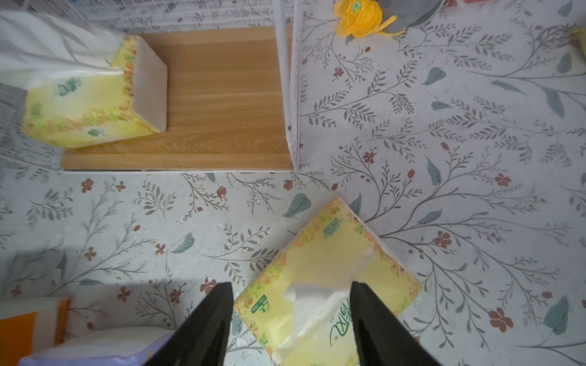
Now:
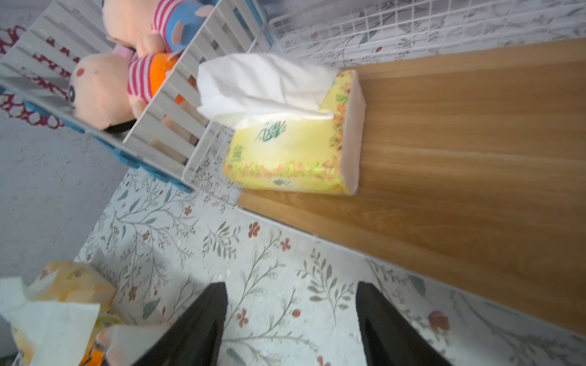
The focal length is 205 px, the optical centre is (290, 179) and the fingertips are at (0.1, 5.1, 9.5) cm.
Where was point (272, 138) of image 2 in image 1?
[69, 92]
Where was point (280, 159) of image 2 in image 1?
[82, 109]
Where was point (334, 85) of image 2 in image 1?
[121, 47]
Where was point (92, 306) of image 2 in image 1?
out of view
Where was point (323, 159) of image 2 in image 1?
[118, 104]
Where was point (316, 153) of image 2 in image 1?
[113, 101]
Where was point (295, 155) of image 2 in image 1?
[95, 104]
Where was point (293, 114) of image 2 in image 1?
[86, 71]
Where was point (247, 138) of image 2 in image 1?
[44, 96]
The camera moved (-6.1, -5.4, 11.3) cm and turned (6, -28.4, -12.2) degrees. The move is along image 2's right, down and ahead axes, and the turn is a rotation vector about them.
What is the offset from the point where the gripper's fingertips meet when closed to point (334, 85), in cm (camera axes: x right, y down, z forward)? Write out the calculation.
Same point in image 1: (121, 47)
Lens distortion: small
Without the rotation = (121, 47) rotated by (-6, 28.4, 12.2) degrees = (274, 81)
Disparity in x = 274 - 334 = -60 px
Pixels from centre = 274 - 290 = -16 px
Depth = (focal length * move right - pixels from centre * move ahead) / disparity = (205 * (-6.1) - (-16) * 11.3) / (-60) = (-1250.5 - (-180.8)) / (-60) = -1069.7 / (-60) = 17.8 cm
Right of the camera ≈ 3.8 cm
Down from the camera ≈ -7.6 cm
Offset = (right, down, depth) - fingertips = (3.8, -7.6, 17.8) - (0.1, 5.1, 9.5) = (3.7, -12.7, 8.3) cm
Between the fingers? no
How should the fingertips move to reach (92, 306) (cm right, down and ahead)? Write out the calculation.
Same point in image 1: out of view, so can't triangulate
Depth ≈ 20.7 cm
Right of the camera ≈ -20.0 cm
Down from the camera ≈ 12.0 cm
Offset = (right, down, depth) - fingertips = (-20.0, 12.0, 20.7) - (0.1, 5.1, 9.5) = (-20.1, 6.9, 11.2) cm
Between the fingers? no
